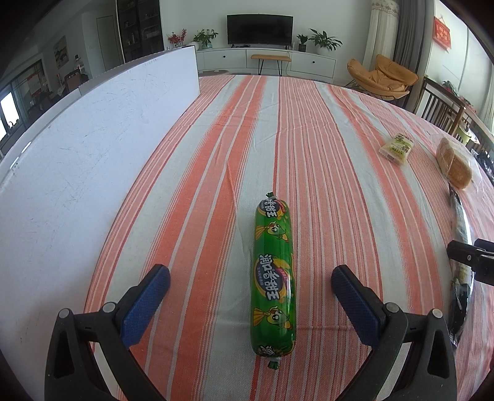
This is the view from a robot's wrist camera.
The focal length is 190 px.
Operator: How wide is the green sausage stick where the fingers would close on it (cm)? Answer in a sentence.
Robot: For the green sausage stick, the width is 2.2 cm.
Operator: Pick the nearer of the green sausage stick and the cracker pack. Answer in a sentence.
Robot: In this photo, of the green sausage stick and the cracker pack, the one closer to the camera is the green sausage stick.
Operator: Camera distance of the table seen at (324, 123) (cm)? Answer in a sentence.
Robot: The range from the camera to the table is 22.7 cm.
